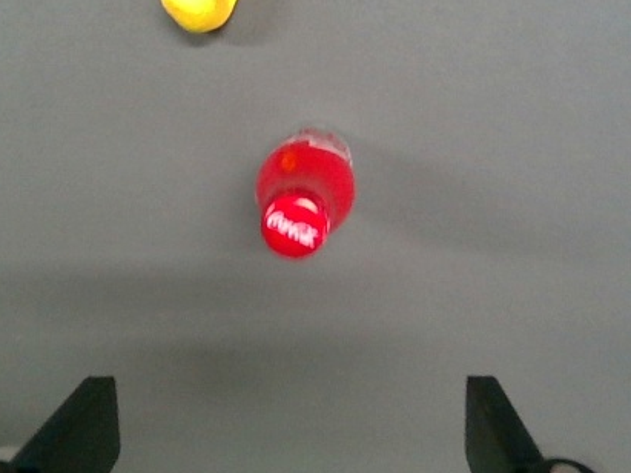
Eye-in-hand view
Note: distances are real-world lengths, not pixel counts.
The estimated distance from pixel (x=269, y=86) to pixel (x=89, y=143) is 13.1 cm.
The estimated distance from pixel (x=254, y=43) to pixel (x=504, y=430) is 32.8 cm.
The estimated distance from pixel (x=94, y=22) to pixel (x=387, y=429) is 36.2 cm.
